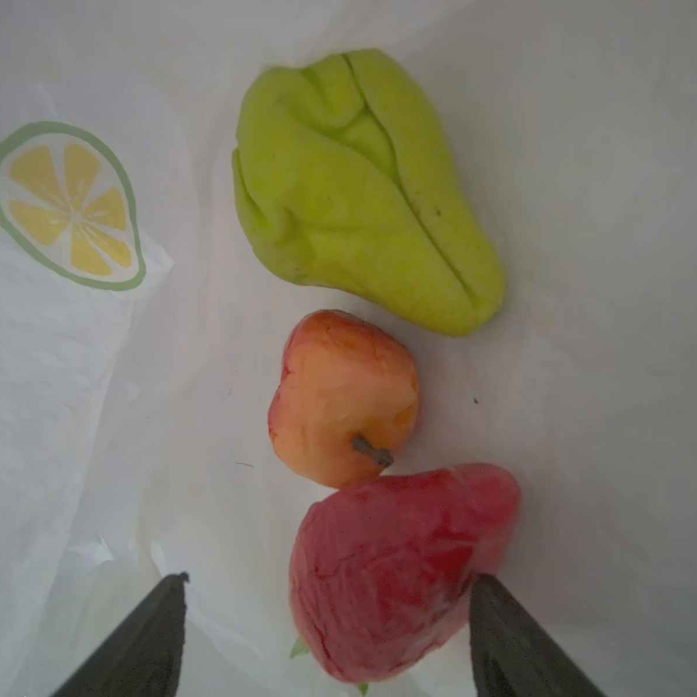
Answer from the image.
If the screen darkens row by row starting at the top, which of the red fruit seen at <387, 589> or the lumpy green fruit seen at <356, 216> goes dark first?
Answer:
The lumpy green fruit
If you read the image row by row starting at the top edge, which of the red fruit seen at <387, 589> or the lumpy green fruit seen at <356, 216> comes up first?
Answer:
The lumpy green fruit
